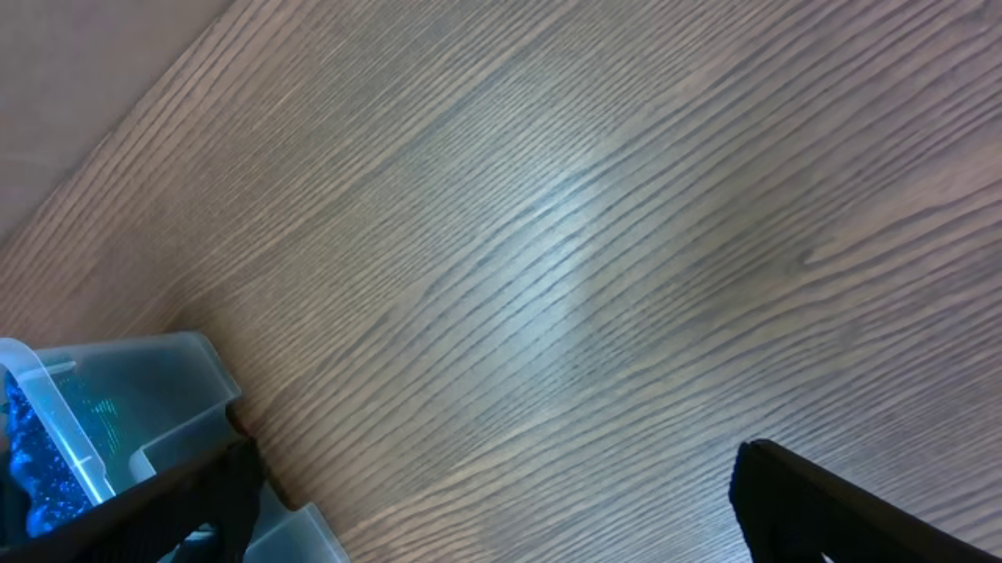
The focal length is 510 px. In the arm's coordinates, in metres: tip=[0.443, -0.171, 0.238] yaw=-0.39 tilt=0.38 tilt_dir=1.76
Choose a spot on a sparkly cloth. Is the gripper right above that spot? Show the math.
Sparkly cloth: at (39, 469)
Going straight down, the gripper lands at: (579, 292)
Offset right in the picture ≈ -0.310 m
Offset up in the picture ≈ -0.105 m
Picture right, in the arm's axes = (cos(yaw), sin(yaw)) = (cos(-0.39), sin(-0.39)) = (0.925, -0.380)
Picture up, in the arm's axes = (-sin(yaw), cos(yaw)) = (0.380, 0.925)
Move = offset right · picture right + offset up · picture up = -0.310 · (0.925, -0.380) + (-0.105) · (0.380, 0.925) = (-0.327, 0.021) m
Goal = tip + move = (0.443, -0.171) + (-0.327, 0.021) = (0.116, -0.150) m
Distance to move = √((-0.327)² + 0.021²) = 0.328 m
Lined up (within 0.02 m)? 0.328 ≥ 0.02, so no
